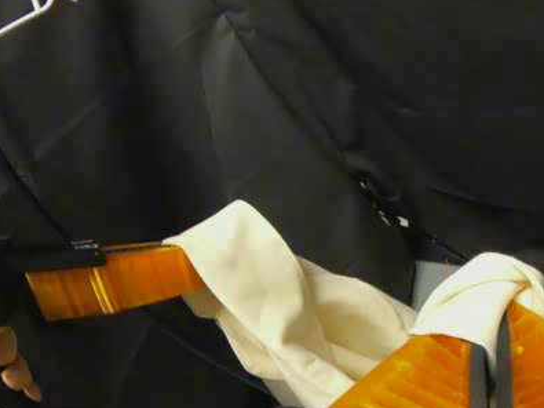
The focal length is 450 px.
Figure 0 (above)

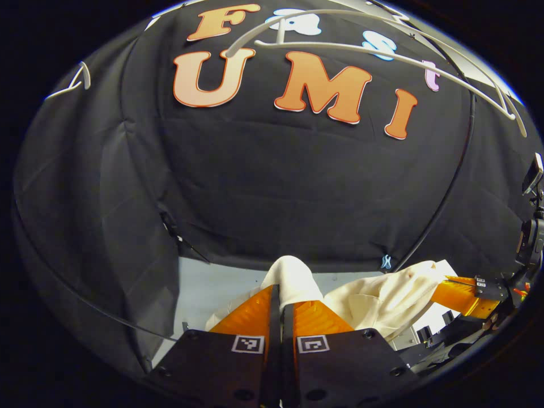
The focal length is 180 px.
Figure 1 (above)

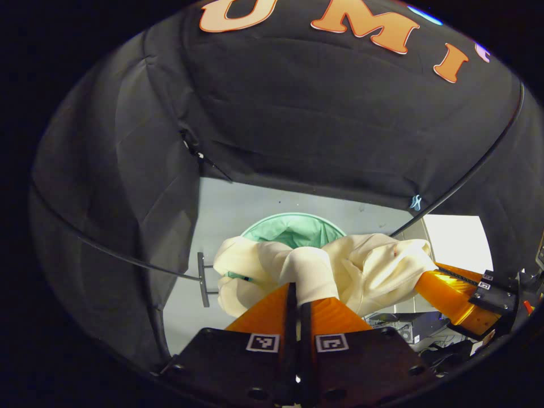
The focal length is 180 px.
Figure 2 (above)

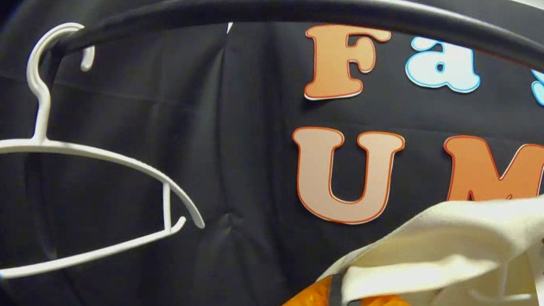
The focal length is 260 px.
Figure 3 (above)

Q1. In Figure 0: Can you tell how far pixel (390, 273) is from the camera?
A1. From the lens, pixel (390, 273) is about 134 cm away.

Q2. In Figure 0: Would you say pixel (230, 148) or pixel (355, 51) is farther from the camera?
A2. Of pixel (230, 148) and pixel (355, 51), the one farther from the camera is pixel (230, 148).

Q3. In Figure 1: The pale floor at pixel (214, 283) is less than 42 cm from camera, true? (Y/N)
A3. N

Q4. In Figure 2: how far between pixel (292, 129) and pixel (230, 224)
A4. The Euclidean distance from pixel (292, 129) to pixel (230, 224) measures 65 cm.

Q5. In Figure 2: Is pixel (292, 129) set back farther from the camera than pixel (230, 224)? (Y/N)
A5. N

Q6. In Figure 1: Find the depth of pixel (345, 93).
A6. Looking through the camera, pixel (345, 93) is about 50 cm away.

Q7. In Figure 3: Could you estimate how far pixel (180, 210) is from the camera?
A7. Pixel (180, 210) sits 70 cm from the camera.

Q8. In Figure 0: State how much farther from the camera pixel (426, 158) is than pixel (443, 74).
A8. Along the depth axis, pixel (426, 158) lies beyond pixel (443, 74) by 21 cm.

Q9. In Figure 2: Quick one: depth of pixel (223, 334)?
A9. Pixel (223, 334) appears at a camera distance of 6 cm.

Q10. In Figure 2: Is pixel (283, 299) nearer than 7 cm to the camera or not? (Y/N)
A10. N

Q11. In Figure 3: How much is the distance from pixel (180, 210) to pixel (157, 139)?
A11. The segment joining pixel (180, 210) and pixel (157, 139) has a length of 24 cm.

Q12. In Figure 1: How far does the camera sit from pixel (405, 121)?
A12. Pixel (405, 121) has a depth from the camera of 50 cm.

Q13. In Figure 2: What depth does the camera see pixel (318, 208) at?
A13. In camera coordinates, pixel (318, 208) has a depth of 107 cm.

